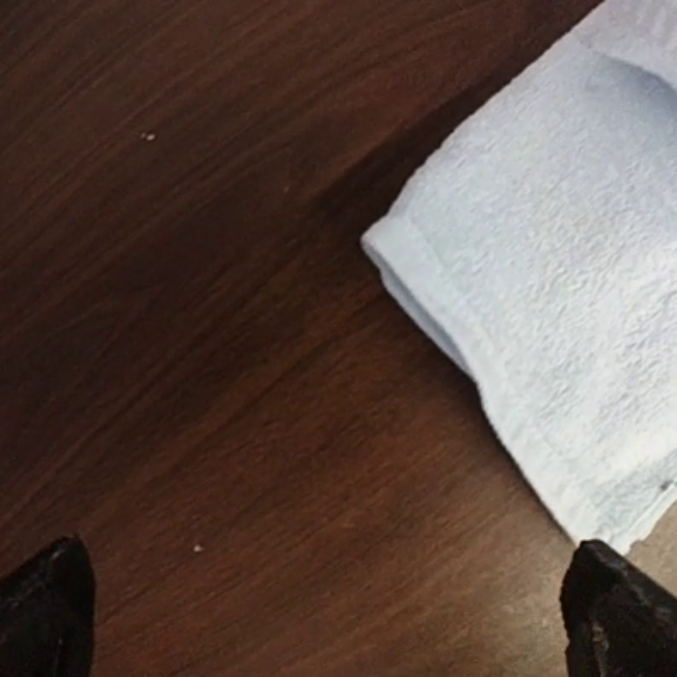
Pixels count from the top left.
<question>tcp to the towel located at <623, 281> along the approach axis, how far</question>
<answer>Roughly 11.3 cm.</answer>
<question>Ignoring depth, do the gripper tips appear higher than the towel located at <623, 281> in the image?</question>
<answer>No.</answer>
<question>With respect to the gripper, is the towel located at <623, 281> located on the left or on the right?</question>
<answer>The answer is right.</answer>
